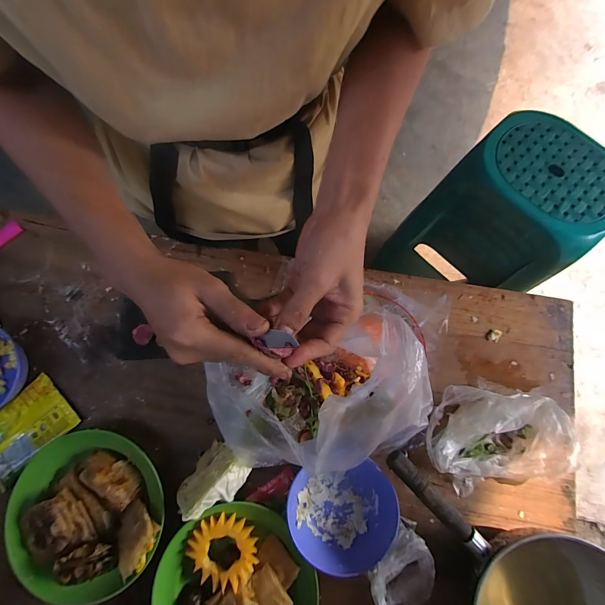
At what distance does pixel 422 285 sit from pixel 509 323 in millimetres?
155

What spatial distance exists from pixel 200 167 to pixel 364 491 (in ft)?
1.63

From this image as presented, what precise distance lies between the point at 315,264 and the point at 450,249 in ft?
2.52

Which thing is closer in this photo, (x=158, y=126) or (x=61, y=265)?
(x=158, y=126)

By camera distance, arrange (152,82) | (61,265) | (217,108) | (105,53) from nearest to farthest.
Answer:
(105,53) < (152,82) < (217,108) < (61,265)

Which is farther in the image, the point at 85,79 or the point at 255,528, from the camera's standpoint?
the point at 255,528

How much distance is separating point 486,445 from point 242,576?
1.328 ft

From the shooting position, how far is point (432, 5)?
245 mm

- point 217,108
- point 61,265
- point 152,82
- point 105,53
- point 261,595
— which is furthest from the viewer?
point 61,265

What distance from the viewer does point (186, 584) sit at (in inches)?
17.75

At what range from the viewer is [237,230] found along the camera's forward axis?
0.48m

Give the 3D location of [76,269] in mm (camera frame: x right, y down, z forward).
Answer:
(-406, -60, 562)

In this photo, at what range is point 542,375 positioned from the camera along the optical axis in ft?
1.68

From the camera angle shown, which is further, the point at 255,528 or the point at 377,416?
the point at 255,528

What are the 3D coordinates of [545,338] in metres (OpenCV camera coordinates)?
(0.403, 0.060, 0.518)

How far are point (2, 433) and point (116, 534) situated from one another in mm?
254

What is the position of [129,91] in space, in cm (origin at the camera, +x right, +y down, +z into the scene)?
(-12.7, -15.6, 23.0)

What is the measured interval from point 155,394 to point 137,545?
19.8 centimetres

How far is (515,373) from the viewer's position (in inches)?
20.14

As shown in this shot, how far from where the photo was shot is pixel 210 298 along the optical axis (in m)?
0.23

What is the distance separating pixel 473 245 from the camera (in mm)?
807

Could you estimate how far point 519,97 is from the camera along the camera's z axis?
1.79m

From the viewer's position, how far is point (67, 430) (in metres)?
0.49
